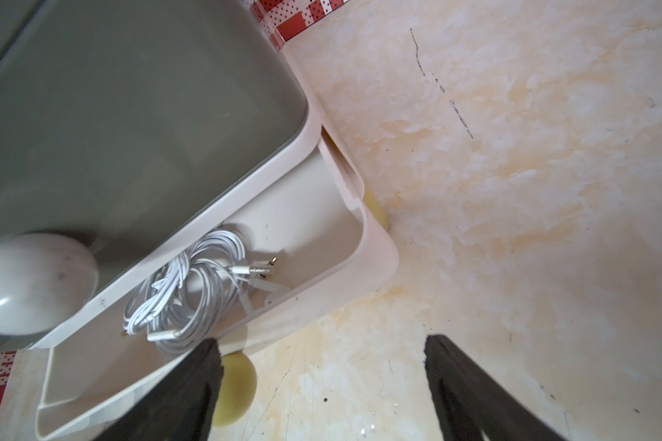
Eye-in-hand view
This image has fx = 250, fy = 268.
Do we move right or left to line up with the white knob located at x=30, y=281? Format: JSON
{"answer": "left"}
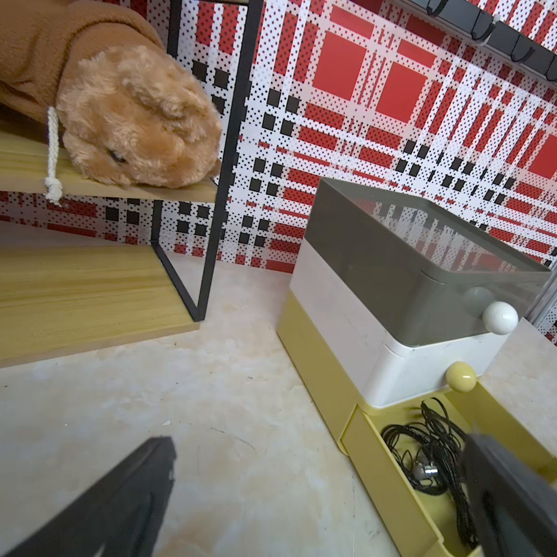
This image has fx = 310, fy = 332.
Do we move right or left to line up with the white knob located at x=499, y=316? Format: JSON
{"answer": "right"}
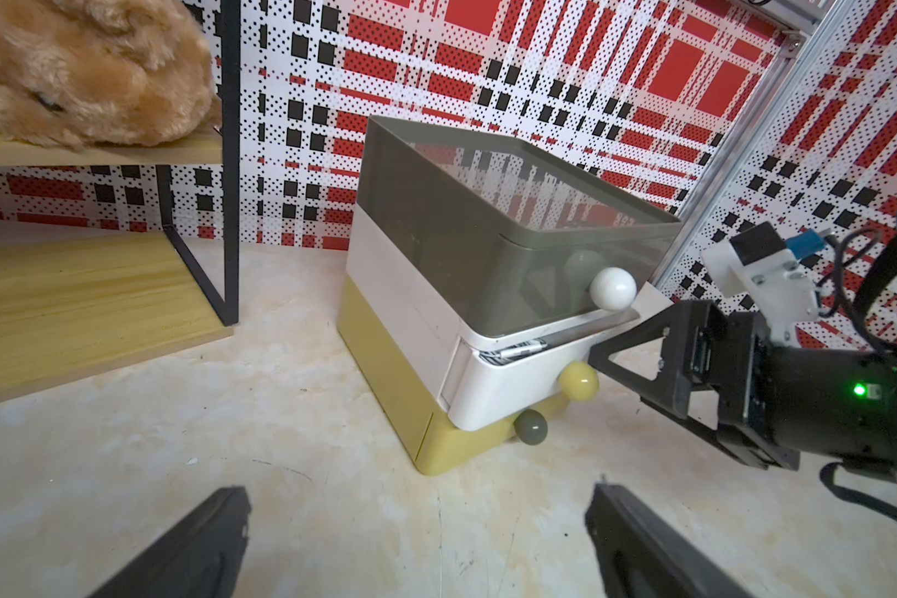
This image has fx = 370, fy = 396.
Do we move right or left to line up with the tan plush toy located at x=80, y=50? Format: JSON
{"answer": "left"}
